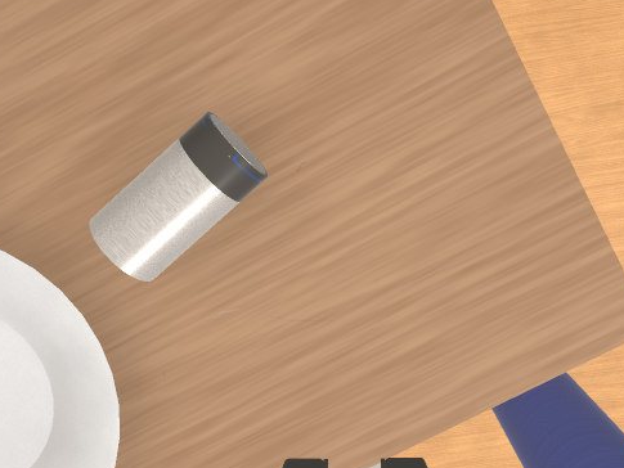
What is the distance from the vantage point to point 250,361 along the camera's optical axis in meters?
0.263

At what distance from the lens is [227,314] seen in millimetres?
261

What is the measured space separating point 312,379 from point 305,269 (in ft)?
0.156

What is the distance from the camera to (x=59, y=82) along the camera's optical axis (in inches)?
9.81

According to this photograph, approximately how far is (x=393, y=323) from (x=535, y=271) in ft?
0.204

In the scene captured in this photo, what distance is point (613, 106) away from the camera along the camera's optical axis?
1088 millimetres

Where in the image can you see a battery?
[176, 198]

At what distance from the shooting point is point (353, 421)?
0.265 metres

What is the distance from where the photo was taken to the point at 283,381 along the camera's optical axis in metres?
0.264

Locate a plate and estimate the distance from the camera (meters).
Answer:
[8,390], 0.266 meters

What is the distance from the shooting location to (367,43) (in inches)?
9.46

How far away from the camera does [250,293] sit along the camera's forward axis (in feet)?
0.849

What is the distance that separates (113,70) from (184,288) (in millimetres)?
93

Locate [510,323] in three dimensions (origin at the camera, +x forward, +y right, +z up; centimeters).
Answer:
(25.5, 8.2, -3.7)

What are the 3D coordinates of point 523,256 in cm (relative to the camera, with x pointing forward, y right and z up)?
(25.0, 8.6, -0.9)

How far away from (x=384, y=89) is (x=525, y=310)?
0.108 m
